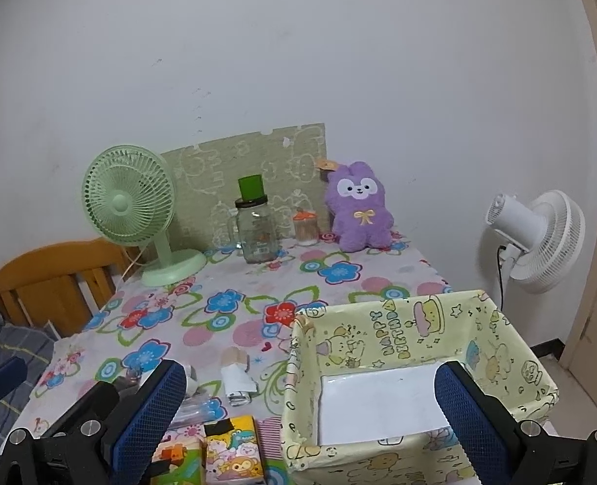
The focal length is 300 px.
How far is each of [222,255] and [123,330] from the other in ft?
1.072

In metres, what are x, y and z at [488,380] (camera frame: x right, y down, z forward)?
(0.180, 0.125, 0.220)

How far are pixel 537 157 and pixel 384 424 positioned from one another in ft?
3.059

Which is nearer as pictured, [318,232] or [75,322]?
[318,232]

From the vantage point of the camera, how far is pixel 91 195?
0.513 m

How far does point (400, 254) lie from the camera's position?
600 mm

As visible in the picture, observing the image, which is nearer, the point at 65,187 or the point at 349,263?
the point at 349,263

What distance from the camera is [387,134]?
705 mm

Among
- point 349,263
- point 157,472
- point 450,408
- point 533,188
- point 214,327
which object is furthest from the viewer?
point 533,188

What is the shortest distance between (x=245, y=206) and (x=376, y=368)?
1.431 ft

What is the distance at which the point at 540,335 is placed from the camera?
0.954 m

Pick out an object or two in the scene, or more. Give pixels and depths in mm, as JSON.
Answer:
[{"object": "yellow fabric bin", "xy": [409, 391], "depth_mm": 267}, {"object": "white floor fan", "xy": [537, 240], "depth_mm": 582}]

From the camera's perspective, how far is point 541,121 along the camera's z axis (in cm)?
66.0

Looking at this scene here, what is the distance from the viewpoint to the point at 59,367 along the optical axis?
0.374 metres

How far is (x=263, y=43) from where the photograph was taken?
2.045 feet

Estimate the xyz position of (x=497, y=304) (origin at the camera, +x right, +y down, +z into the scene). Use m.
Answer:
(0.573, 0.165, 0.720)

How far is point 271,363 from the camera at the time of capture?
1.164 ft
